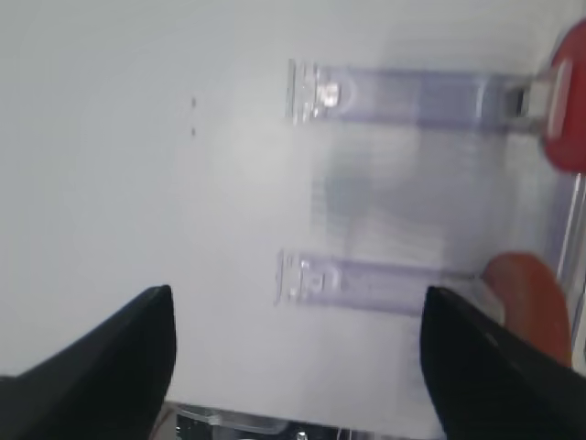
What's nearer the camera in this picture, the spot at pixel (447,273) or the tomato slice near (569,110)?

the tomato slice near (569,110)

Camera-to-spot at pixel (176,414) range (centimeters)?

34.3 centimeters

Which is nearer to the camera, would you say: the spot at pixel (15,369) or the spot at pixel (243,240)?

the spot at pixel (243,240)

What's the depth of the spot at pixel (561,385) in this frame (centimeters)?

7.2 centimeters

